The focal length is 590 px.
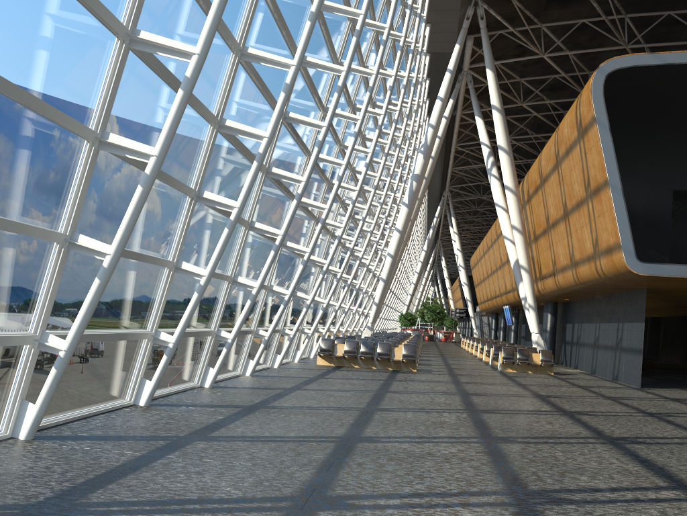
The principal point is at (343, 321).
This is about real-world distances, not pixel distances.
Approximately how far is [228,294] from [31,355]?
5.55 m

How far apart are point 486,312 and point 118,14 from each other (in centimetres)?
5089

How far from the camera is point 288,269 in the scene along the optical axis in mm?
15836

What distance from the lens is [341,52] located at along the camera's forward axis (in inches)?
556

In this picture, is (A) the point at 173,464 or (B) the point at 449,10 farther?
(B) the point at 449,10

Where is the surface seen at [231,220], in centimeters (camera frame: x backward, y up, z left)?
(-881, 151, 167)

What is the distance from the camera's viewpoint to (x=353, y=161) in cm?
1951

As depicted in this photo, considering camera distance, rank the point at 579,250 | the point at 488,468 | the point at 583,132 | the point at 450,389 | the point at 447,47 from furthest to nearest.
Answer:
the point at 447,47, the point at 579,250, the point at 583,132, the point at 450,389, the point at 488,468

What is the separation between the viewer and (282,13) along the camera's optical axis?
1012cm

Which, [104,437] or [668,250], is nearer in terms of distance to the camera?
[104,437]

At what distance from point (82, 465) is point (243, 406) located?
4.13 meters

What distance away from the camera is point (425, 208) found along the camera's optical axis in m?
54.0

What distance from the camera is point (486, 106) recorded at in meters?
40.2

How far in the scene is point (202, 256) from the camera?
10.1m

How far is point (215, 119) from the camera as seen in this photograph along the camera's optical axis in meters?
8.75

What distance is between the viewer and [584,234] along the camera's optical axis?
686 inches

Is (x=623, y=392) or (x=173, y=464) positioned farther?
(x=623, y=392)

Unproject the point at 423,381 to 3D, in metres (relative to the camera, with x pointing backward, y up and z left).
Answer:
(-15.79, -1.57, -2.14)

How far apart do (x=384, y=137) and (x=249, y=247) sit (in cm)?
1365

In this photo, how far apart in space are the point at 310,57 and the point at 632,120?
1198 cm

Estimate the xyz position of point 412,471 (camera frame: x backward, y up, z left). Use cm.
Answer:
(-600, -151, -70)

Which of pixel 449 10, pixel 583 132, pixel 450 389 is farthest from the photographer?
pixel 449 10

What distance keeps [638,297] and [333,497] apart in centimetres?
1673
